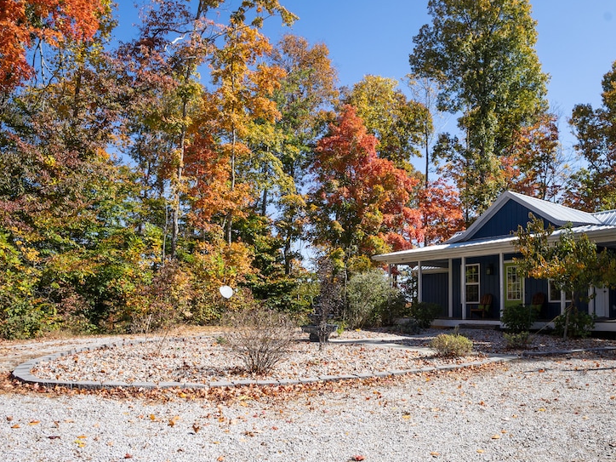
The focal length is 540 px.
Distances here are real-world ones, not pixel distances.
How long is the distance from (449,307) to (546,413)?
12.4 m

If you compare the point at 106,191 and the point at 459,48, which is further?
the point at 459,48

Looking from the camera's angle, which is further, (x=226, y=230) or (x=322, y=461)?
(x=226, y=230)

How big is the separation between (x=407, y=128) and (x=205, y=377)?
2124 centimetres

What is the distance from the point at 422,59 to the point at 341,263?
11.2 metres

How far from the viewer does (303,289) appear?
67.9 ft

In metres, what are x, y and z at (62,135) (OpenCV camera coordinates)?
(-6.51, -2.59, 15.13)

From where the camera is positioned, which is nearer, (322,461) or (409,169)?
(322,461)

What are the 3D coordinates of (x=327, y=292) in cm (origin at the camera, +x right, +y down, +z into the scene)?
(44, 125, 1124)

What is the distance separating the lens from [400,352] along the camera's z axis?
10296 mm

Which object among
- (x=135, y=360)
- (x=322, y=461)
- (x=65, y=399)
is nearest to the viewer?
(x=322, y=461)

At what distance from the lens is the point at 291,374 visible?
7.75m

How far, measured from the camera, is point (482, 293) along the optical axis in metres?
17.1

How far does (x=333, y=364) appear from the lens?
345 inches

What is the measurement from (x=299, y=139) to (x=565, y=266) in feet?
54.7

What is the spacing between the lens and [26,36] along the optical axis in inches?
498

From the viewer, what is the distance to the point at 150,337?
1220 cm

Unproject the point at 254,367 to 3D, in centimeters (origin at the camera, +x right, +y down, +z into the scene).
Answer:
(-70, 187, 774)

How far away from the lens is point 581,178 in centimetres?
2491

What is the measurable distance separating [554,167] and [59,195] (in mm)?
21350

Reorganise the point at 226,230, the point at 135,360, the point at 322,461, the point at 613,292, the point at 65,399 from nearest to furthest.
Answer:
the point at 322,461 < the point at 65,399 < the point at 135,360 < the point at 613,292 < the point at 226,230

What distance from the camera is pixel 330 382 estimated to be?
7399mm

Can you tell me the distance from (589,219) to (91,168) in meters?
14.6
